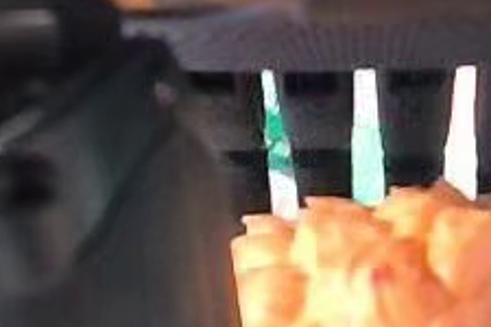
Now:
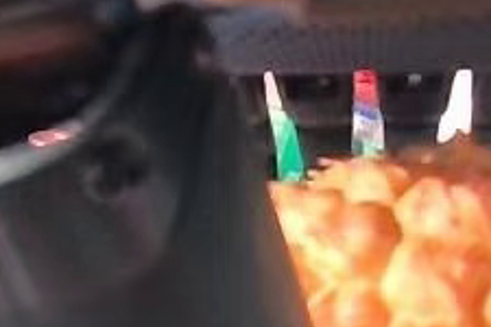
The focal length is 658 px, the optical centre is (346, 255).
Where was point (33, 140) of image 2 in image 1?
moved
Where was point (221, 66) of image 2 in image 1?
on the gripper
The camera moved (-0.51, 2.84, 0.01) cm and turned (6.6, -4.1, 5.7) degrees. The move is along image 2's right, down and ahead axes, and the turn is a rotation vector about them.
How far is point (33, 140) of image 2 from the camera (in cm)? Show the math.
In image 1: it moved, so can't triangulate
Depth ≈ 5.4 cm
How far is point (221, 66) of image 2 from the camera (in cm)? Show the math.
In image 1: it moves with the camera, so can't triangulate
Depth ≈ 6.6 cm
